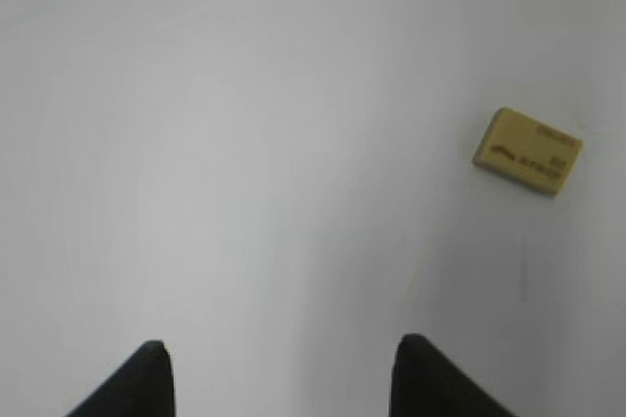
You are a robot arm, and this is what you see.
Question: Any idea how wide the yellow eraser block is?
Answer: ~0.021 m.

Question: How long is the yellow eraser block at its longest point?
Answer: ~0.032 m.

